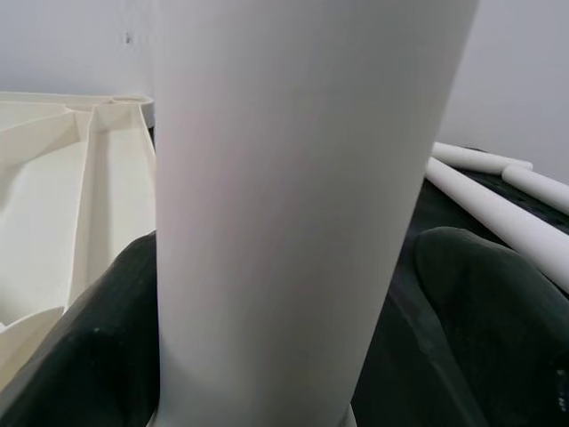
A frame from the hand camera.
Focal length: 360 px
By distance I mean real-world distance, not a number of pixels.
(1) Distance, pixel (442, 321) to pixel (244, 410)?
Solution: roughly 4.7 cm
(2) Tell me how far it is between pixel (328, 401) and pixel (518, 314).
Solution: roughly 3.7 cm
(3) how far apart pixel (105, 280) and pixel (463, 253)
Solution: roughly 6.9 cm
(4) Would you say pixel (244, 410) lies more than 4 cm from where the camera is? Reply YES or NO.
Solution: YES
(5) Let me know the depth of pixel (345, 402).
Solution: roughly 6.8 cm
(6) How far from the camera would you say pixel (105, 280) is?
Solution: roughly 6.4 cm
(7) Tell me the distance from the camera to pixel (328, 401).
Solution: roughly 6.3 cm
